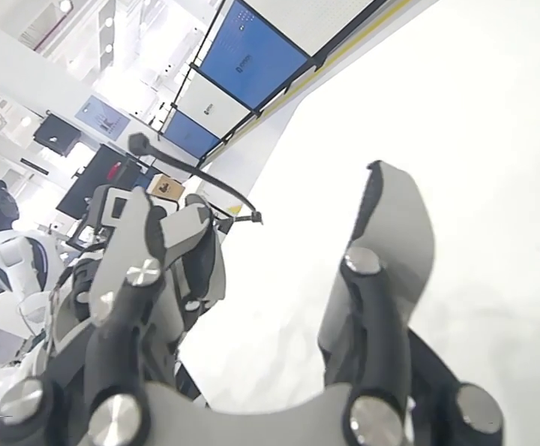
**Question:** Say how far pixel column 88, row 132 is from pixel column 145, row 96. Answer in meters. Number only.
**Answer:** 1.73

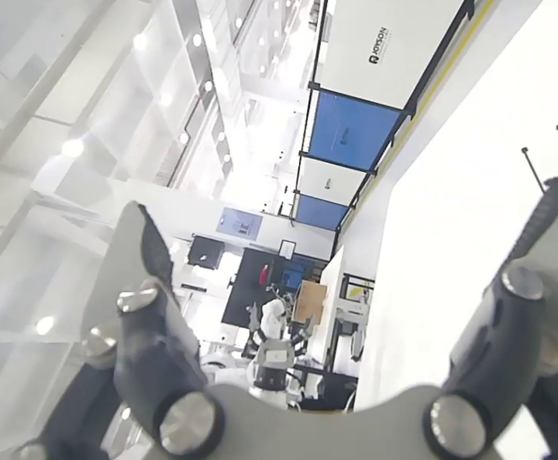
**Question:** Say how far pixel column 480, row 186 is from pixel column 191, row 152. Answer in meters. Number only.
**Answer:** 6.15

